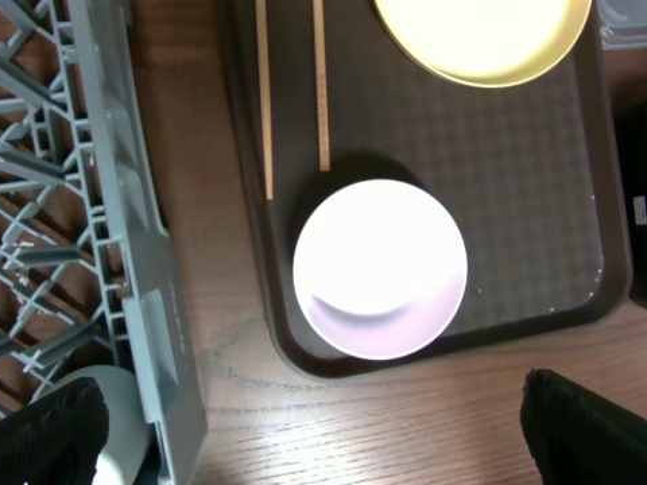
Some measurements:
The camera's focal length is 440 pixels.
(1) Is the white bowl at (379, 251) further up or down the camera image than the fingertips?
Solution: Up
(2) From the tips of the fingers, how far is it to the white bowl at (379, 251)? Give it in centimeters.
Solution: Approx. 24.7 cm
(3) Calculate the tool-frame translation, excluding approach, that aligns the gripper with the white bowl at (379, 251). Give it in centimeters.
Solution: Right 5.5 cm; down 8.0 cm
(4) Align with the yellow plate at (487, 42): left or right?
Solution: Right
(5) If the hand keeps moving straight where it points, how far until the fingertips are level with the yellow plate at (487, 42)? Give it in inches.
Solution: Approx. 12.4 in
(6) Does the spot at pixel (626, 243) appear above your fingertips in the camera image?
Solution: Yes
